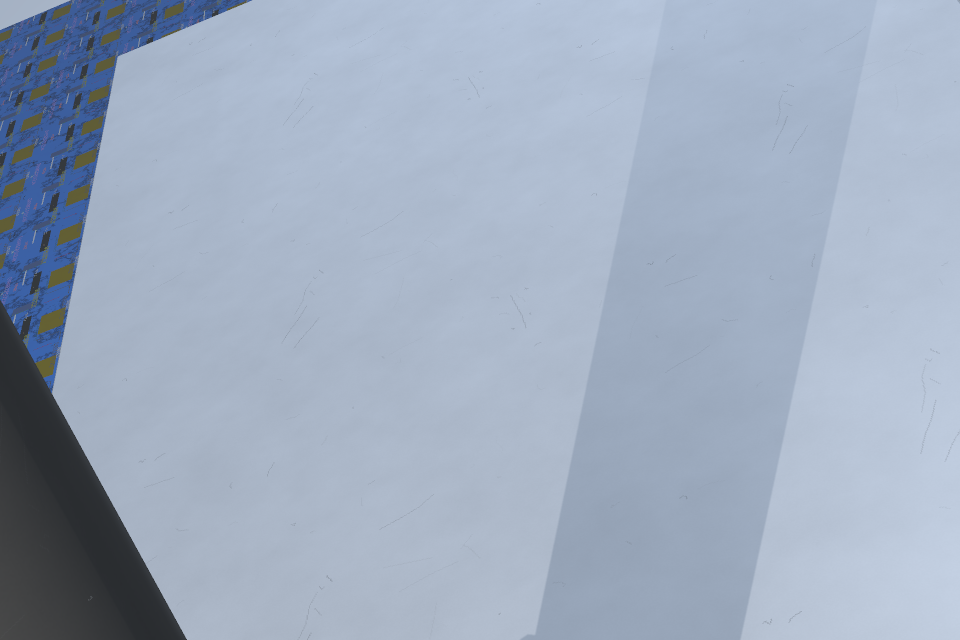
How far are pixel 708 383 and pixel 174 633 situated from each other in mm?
555

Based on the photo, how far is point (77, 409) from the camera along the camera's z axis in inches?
47.75

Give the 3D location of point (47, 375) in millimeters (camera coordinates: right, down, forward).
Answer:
(-677, 87, 3071)

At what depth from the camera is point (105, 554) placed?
0.436 meters

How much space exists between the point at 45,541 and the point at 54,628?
0.76 inches

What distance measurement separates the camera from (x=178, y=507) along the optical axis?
3.528ft

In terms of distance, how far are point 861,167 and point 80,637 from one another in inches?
29.23

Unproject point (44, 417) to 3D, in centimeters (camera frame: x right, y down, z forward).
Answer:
(-9.4, 2.1, 42.4)

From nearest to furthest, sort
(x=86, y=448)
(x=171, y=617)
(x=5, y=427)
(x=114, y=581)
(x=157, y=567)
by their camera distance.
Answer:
(x=5, y=427) < (x=114, y=581) < (x=171, y=617) < (x=157, y=567) < (x=86, y=448)

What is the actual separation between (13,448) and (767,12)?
954 millimetres

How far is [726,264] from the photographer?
1062 mm

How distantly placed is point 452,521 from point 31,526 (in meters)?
0.560

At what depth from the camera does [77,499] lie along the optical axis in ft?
1.410

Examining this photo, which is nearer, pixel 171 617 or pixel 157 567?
pixel 171 617

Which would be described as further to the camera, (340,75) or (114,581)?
(340,75)

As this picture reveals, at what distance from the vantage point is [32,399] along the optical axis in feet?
1.383

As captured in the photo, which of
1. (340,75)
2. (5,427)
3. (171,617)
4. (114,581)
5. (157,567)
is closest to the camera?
(5,427)

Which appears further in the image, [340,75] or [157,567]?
[340,75]

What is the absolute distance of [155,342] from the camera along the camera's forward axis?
1.246 metres

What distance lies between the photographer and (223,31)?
1.663 meters

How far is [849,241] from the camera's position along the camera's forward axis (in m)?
1.034

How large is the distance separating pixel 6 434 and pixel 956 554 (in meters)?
0.505

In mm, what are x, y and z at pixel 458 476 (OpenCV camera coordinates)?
(-11, 79, 997)
